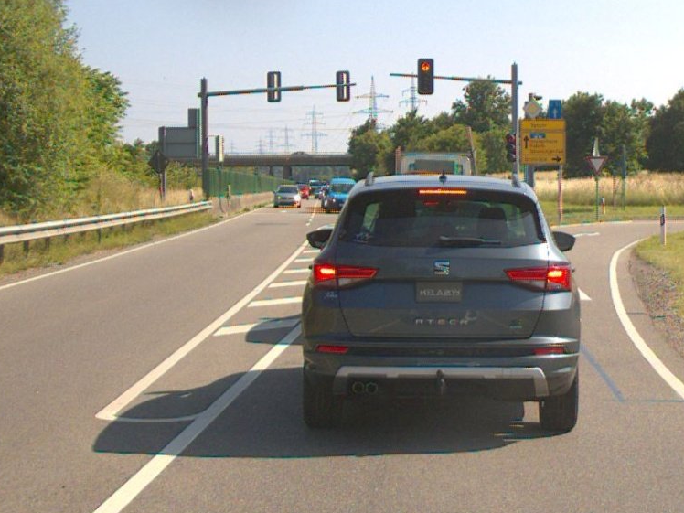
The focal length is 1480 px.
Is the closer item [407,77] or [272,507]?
[272,507]

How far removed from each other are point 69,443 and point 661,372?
18.5 feet

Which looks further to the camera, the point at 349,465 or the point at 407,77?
the point at 407,77

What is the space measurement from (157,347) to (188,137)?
49894 millimetres

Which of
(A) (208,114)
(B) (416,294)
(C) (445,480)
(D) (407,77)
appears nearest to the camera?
(C) (445,480)

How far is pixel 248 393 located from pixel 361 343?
2.48 m

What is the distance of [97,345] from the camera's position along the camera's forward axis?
1485 centimetres

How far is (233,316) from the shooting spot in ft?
58.6

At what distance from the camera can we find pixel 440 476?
314 inches

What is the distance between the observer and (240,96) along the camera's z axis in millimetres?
70428

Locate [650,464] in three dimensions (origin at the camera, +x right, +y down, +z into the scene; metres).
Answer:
(1.72, 1.11, 8.16)

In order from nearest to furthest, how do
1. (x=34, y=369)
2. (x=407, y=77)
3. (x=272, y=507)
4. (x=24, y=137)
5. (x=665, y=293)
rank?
(x=272, y=507)
(x=34, y=369)
(x=665, y=293)
(x=24, y=137)
(x=407, y=77)

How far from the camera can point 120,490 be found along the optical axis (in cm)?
775

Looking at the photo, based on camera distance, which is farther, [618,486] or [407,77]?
[407,77]

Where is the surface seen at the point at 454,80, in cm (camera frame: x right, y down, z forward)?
(453, -684, 5961)

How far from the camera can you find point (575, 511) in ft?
23.3

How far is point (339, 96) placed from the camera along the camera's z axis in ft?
232

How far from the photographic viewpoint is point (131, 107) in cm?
6184

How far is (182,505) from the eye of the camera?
7.37 metres

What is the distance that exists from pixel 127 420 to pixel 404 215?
7.96 feet

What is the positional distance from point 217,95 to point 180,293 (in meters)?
49.3

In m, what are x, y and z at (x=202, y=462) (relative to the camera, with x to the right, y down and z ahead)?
(-0.78, 1.11, 8.57)

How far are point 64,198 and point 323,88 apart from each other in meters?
30.4
